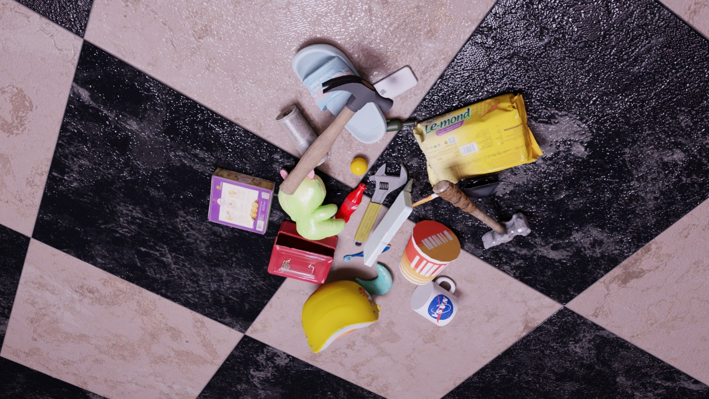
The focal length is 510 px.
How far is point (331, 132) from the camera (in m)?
1.021
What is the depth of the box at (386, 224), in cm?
118.2
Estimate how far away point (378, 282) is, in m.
1.356
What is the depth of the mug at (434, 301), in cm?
135.4
